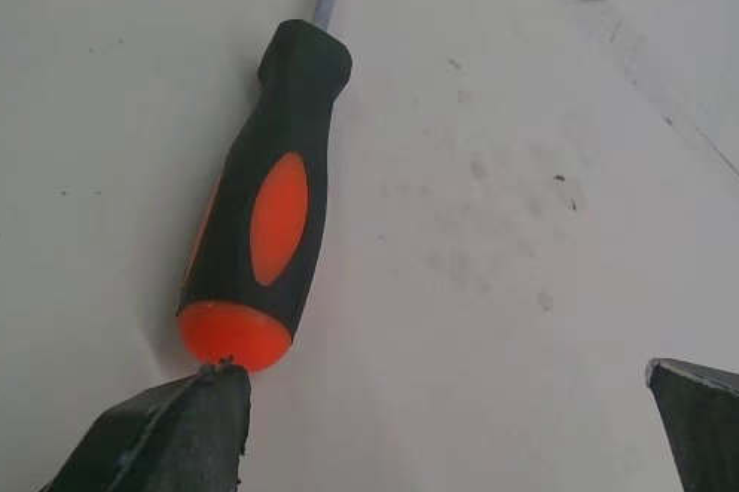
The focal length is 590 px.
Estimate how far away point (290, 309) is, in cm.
12.2
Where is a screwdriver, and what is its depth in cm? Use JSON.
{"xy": [250, 271], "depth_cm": 11.7}
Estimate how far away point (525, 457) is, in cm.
16.7
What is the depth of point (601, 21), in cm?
29.9
